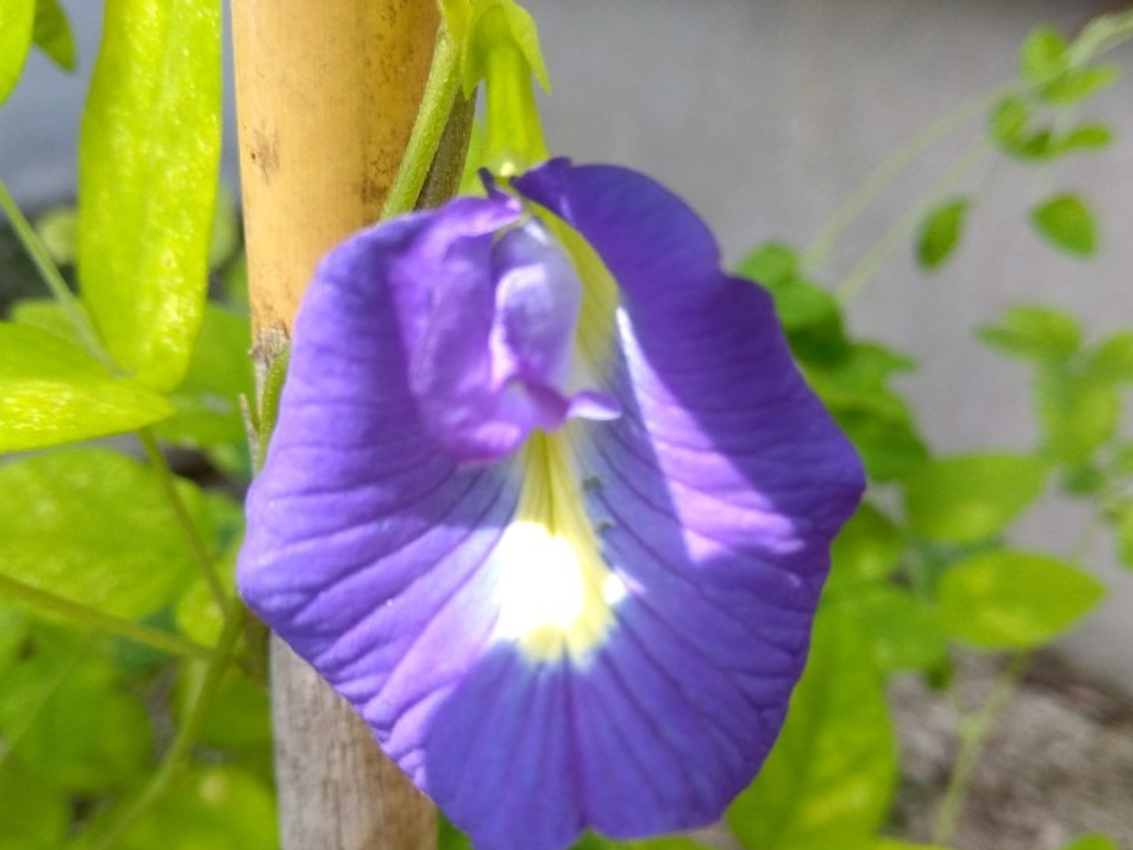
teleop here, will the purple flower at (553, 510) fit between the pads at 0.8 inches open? nope
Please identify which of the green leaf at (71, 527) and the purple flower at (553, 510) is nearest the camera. the purple flower
